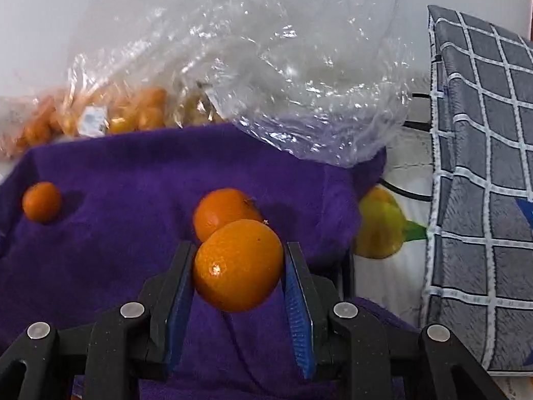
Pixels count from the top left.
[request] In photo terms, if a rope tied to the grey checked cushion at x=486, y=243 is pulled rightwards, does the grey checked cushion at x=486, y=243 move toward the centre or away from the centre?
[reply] Away from the centre
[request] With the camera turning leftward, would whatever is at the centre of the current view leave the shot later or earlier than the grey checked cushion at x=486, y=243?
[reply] Later
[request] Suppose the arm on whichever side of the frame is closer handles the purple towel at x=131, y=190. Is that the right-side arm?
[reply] No
